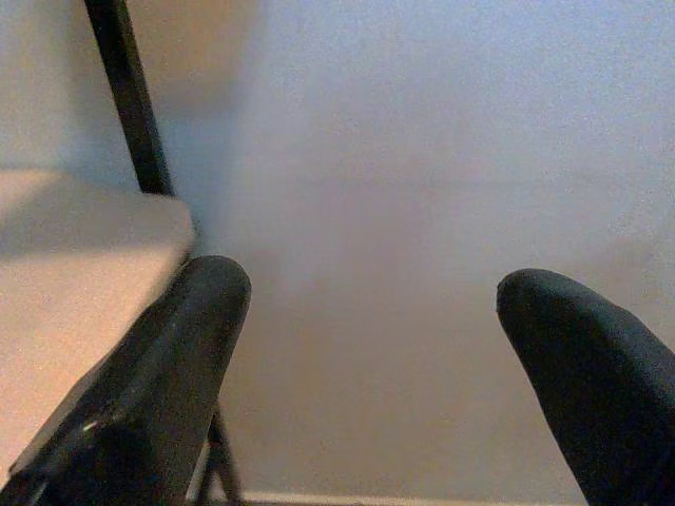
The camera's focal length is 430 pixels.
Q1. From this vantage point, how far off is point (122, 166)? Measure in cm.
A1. 39.3 centimeters

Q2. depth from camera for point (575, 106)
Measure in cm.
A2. 35.3 centimeters

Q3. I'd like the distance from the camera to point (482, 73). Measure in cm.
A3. 33.9 centimeters

